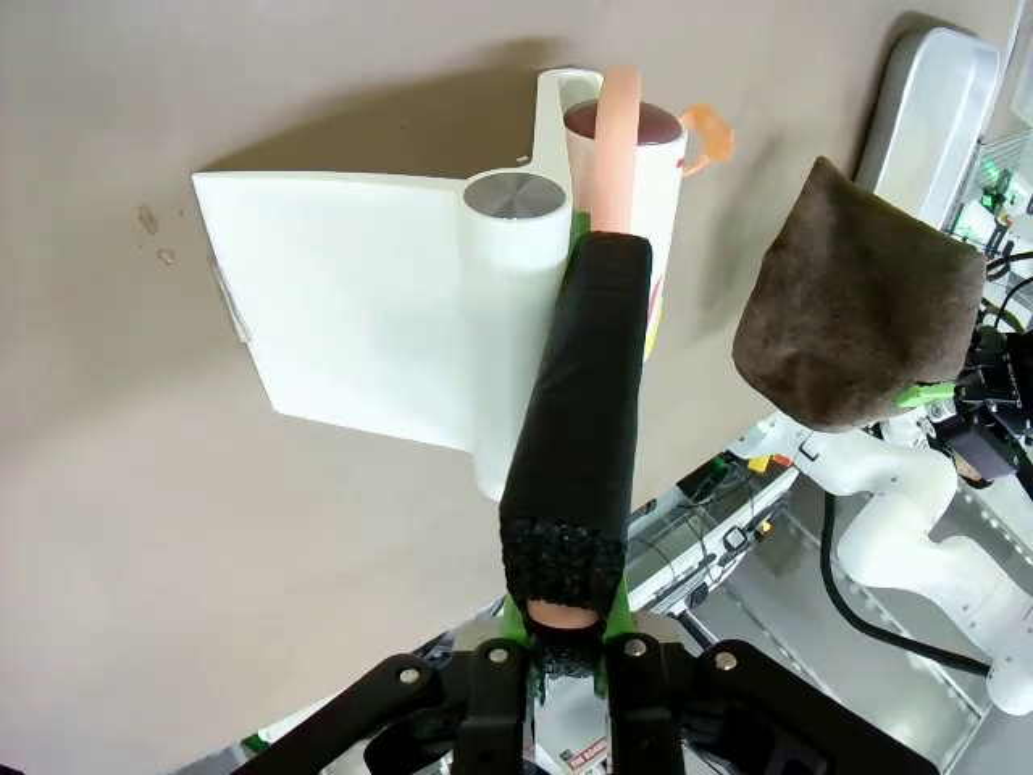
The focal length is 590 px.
Measured across, the rough black foam sleeve comes to 0.018 meters.
Of the white roll at x=514, y=213 and the rough black foam sleeve, the camera is closer to the rough black foam sleeve.
Looking through the camera, the brown cloth is about 0.287 meters away.
The estimated distance from the brown cloth at x=862, y=305 to the rough black foam sleeve at x=565, y=507 is 0.283 meters.
